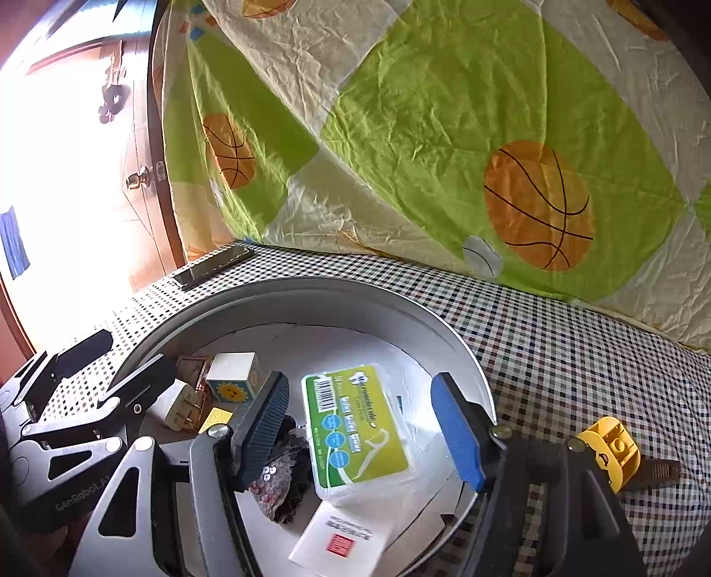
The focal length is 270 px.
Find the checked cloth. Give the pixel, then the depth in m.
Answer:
(577, 355), 0.235 m

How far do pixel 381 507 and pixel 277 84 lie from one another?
20.07 inches

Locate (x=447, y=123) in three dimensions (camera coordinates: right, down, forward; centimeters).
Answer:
(10.4, -21.5, 25.7)

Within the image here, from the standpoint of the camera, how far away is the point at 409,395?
0.214 meters

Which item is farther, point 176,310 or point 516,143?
point 176,310

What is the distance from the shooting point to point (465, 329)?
0.290m

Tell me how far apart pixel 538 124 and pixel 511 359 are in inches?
10.43

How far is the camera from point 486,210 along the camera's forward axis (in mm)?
297

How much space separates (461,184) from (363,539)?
1.149 feet

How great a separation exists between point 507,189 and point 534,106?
0.372ft

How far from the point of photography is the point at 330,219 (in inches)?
16.83

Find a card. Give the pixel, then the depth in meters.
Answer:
(341, 537), 0.096 meters

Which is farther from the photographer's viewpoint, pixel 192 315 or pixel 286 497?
pixel 192 315

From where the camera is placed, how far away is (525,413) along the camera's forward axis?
7.50 inches

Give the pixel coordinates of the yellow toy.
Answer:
(611,448)

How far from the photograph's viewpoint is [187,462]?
60 mm

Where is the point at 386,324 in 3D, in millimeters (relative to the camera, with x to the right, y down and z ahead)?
(25, 17, 249)

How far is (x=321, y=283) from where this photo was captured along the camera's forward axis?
0.847 ft

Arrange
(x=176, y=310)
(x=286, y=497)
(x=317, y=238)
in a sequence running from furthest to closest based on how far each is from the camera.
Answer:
(x=317, y=238), (x=176, y=310), (x=286, y=497)

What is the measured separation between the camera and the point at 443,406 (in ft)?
0.332
